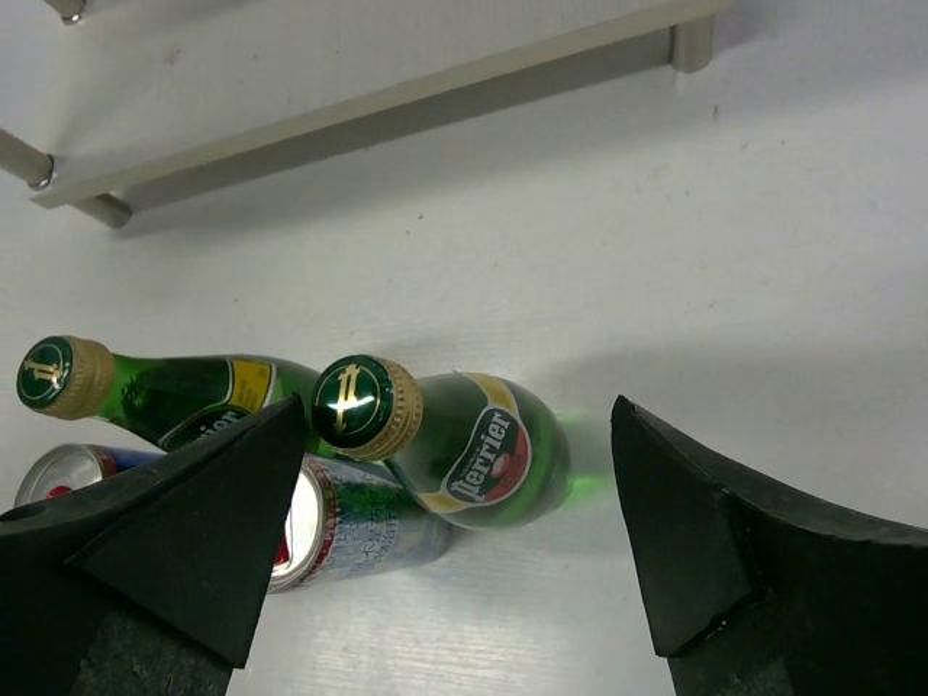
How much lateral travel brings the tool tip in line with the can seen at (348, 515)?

Measured sideways from the fingers, the position of the can seen at (348, 515) is 4.2 centimeters to the left.

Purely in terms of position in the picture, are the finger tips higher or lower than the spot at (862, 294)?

In the picture, the finger tips appear lower than the spot at (862, 294).

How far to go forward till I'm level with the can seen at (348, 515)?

Projected onto the approach axis, the distance from the fingertips to the can seen at (348, 515) comes to 0.5 centimeters.

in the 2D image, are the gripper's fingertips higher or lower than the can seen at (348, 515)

The gripper's fingertips are higher in the 2D image.

